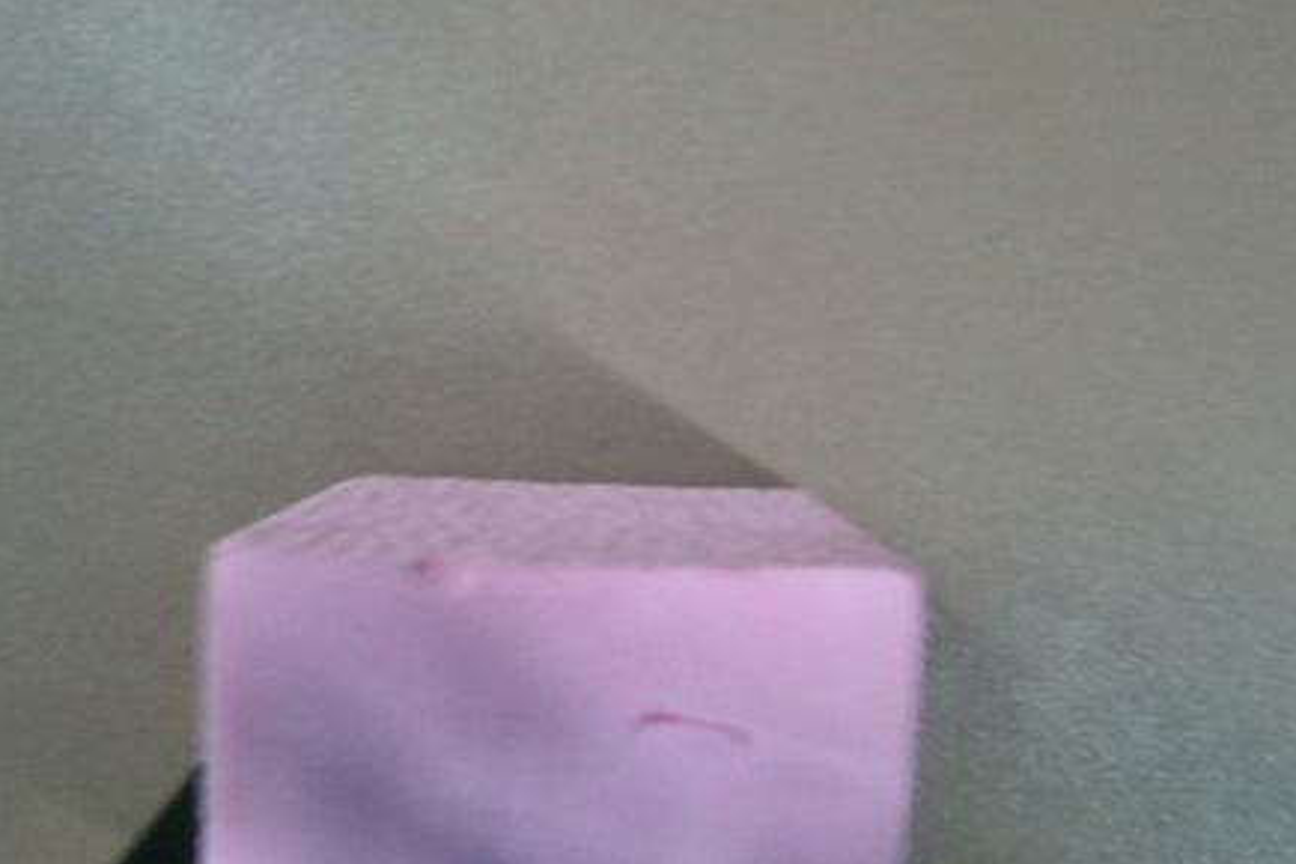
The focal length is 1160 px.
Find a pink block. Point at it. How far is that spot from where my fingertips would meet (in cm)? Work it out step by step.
Where the fingertips would meet: at (523, 848), depth: about 16.4 cm
Pink block: at (558, 773), depth: about 9.6 cm
Forward = object depth - fingertip depth = 9.6 - 16.4 = -6.8 cm
Right of the fingertips: about 0.7 cm
Down from the fingertips: about -3.2 cm
Distance = sqrt(forward^2 + right^2 + down^2) = sqrt((-6.8)^2 + 0.7^2 + (-3.2)^2) = 7.5 cm
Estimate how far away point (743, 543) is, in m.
0.112
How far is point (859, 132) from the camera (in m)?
0.154
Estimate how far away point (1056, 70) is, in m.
0.153
